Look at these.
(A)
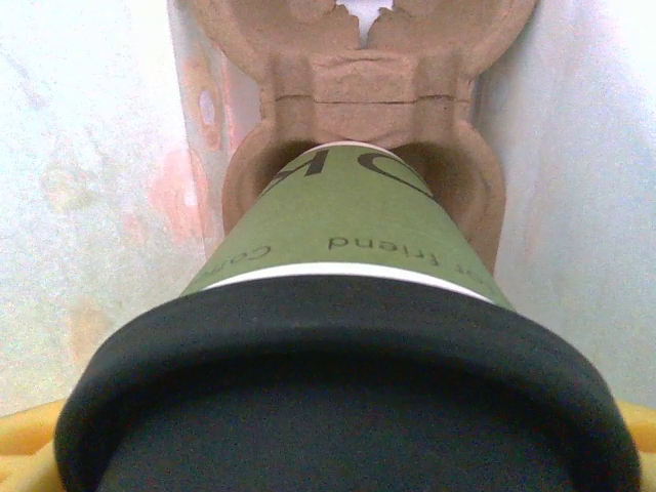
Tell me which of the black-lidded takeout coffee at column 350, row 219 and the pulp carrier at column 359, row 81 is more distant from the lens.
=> pulp carrier
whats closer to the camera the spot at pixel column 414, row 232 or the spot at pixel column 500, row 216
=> spot at pixel column 414, row 232
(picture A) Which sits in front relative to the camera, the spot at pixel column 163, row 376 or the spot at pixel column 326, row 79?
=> spot at pixel column 163, row 376
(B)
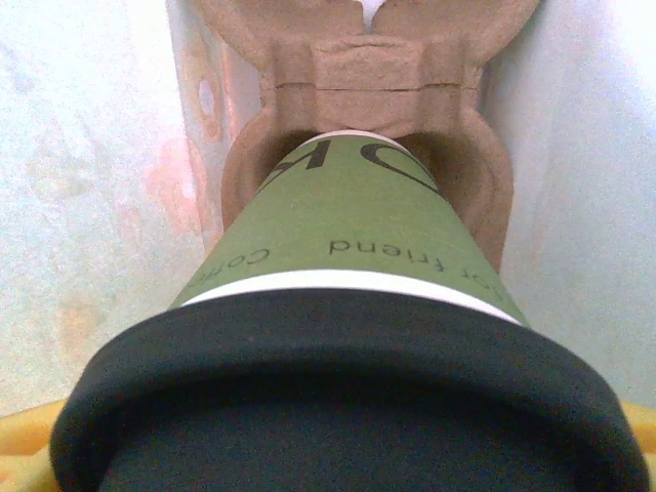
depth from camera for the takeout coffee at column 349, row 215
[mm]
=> 80
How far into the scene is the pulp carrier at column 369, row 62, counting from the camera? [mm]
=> 147
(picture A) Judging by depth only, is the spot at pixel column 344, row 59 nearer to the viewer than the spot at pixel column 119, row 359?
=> No.
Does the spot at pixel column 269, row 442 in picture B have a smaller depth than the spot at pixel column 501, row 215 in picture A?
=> Yes.
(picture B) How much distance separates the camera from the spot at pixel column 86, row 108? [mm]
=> 180
